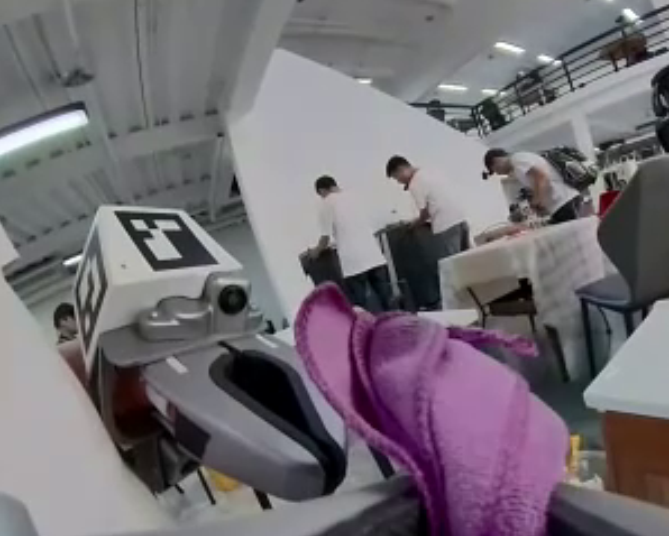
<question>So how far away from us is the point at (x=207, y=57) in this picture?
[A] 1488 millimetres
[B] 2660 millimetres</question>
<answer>B</answer>
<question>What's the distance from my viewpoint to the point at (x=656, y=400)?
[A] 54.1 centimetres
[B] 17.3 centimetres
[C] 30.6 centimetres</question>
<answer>C</answer>
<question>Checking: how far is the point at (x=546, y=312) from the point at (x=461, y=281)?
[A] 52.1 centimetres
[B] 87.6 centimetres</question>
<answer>A</answer>
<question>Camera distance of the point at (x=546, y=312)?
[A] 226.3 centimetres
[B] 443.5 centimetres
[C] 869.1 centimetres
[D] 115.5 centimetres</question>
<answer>D</answer>
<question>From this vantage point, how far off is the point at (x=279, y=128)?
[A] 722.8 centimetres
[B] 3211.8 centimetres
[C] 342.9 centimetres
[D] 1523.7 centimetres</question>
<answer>C</answer>
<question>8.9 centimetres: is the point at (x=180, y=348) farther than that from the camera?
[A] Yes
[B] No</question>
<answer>A</answer>
